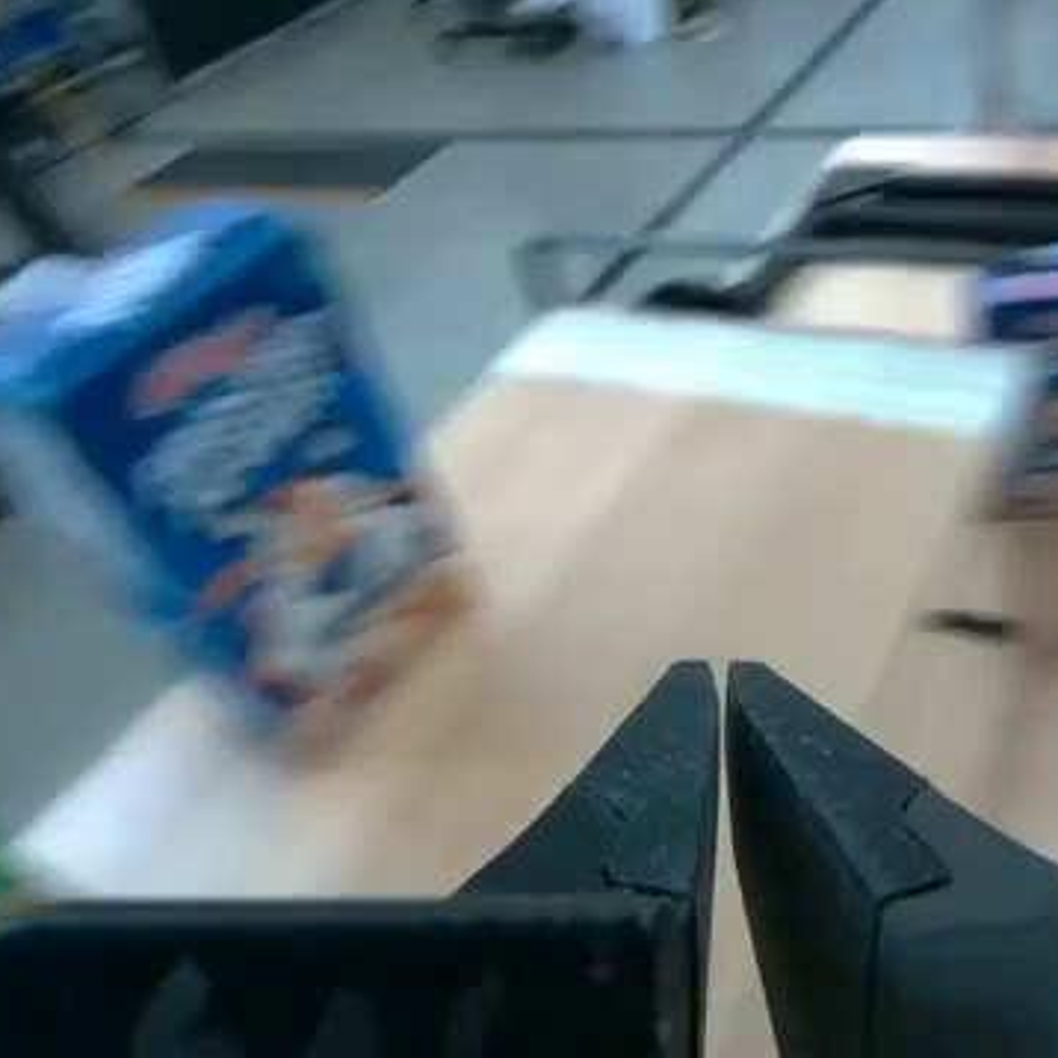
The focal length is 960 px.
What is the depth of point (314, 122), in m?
3.952
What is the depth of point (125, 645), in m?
1.809
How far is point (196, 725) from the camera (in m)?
0.269
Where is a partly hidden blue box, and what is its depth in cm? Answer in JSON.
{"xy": [166, 406], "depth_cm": 19.2}
